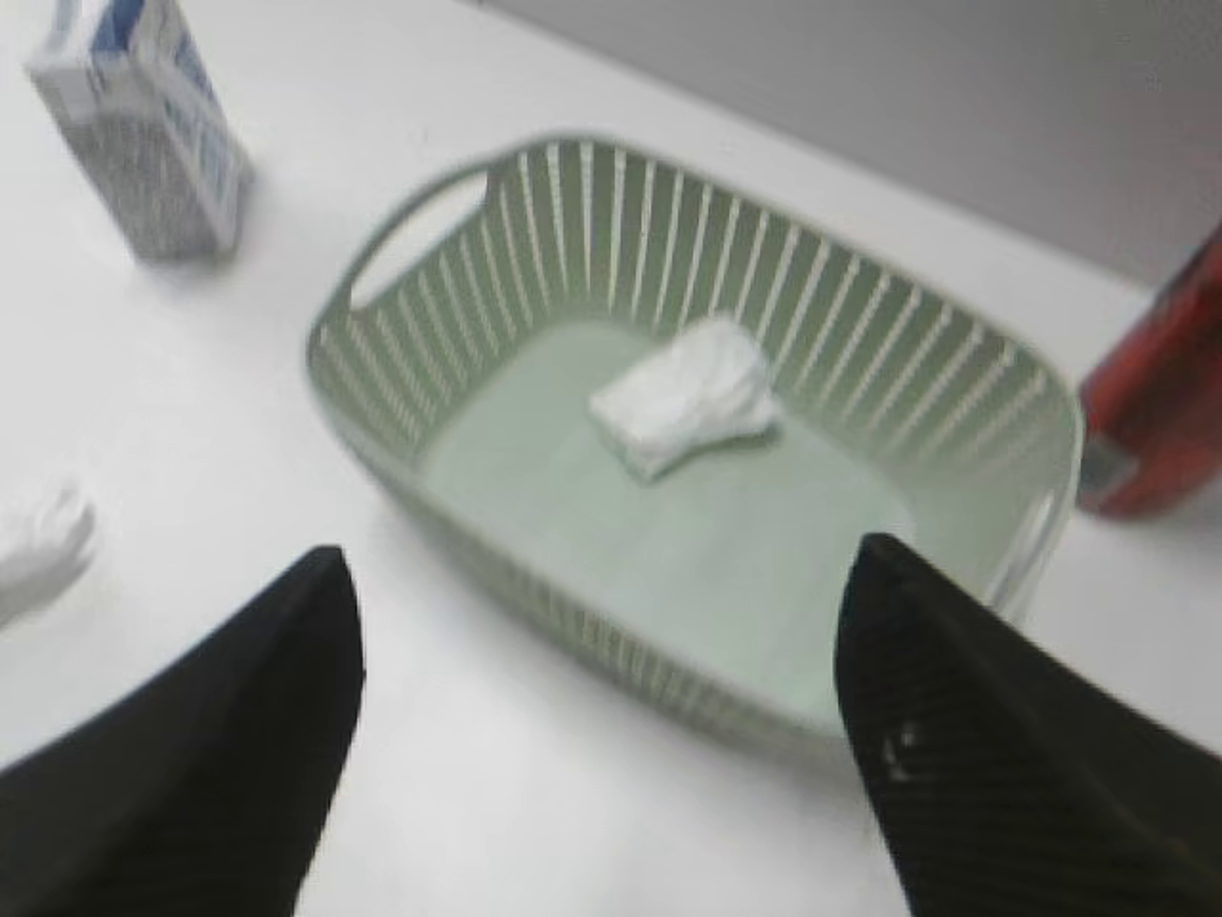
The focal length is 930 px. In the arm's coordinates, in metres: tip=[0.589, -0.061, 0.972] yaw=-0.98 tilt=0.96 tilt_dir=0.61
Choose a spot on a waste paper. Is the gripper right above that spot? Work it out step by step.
Waste paper: pixel (684, 392)
Going straight down, the gripper lands at: (613, 822)
Offset right in the picture: about 0.027 m
Offset up in the picture: about 0.139 m
Picture right, in the arm's axes = (cos(yaw), sin(yaw)) = (cos(-0.98), sin(-0.98)) = (0.557, -0.830)
Picture up, in the arm's axes = (-sin(yaw), cos(yaw)) = (0.830, 0.557)
Move = offset right * picture right + offset up * picture up = 0.027 * (0.557, -0.830) + 0.139 * (0.830, 0.557) = (0.130, 0.055) m
Goal = tip + move = (0.589, -0.061) + (0.130, 0.055) = (0.719, -0.006) m
Distance to move = sqrt(0.130^2 + 0.055^2) = 0.141 m
Lined up (within 0.02 m)? 0.141 >= 0.02, so no
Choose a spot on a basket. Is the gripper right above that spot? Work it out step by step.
Basket: pixel (995, 432)
Going straight down, the gripper lands at: (613, 822)
Offset right in the picture: about 0.119 m
Offset up in the picture: about 0.104 m
Picture right, in the arm's axes = (cos(yaw), sin(yaw)) = (cos(-0.98), sin(-0.98)) = (0.557, -0.830)
Picture up, in the arm's axes = (-sin(yaw), cos(yaw)) = (0.830, 0.557)
Move = offset right * picture right + offset up * picture up = 0.119 * (0.557, -0.830) + 0.104 * (0.830, 0.557) = (0.153, -0.041) m
Goal = tip + move = (0.589, -0.061) + (0.153, -0.041) = (0.742, -0.102) m
Distance to move = sqrt(0.153^2 + (-0.041)^2) = 0.158 m
Lined up (within 0.02 m)? 0.158 >= 0.02, so no
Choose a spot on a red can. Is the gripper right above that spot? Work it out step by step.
Red can: pixel (1159, 384)
Going straight down, the gripper lands at: (613, 822)
Offset right in the picture: about 0.171 m
Offset up in the picture: about 0.117 m
Picture right, in the arm's axes = (cos(yaw), sin(yaw)) = (cos(-0.98), sin(-0.98)) = (0.557, -0.830)
Picture up, in the arm's axes = (-sin(yaw), cos(yaw)) = (0.830, 0.557)
Move = offset right * picture right + offset up * picture up = 0.171 * (0.557, -0.830) + 0.117 * (0.830, 0.557) = (0.192, -0.077) m
Goal = tip + move = (0.589, -0.061) + (0.192, -0.077) = (0.781, -0.138) m
Distance to move = sqrt(0.192^2 + (-0.077)^2) = 0.207 m
Lined up (within 0.02 m)? 0.207 >= 0.02, so no
